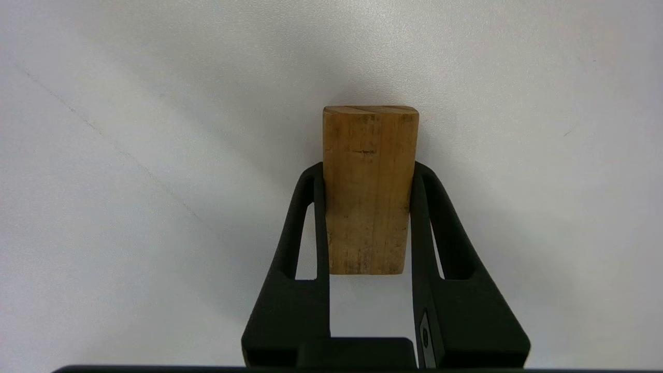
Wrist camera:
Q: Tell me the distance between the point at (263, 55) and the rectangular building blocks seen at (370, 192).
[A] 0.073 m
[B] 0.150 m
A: A
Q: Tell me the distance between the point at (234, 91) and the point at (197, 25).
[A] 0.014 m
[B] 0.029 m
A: B
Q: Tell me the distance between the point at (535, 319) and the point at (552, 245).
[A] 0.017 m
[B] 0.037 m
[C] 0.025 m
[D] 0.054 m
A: D
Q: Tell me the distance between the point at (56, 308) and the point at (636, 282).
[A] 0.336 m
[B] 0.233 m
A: A
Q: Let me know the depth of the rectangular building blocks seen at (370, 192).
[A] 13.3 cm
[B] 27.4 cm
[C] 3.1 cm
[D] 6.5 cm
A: A
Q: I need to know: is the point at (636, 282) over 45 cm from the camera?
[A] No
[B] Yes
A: A
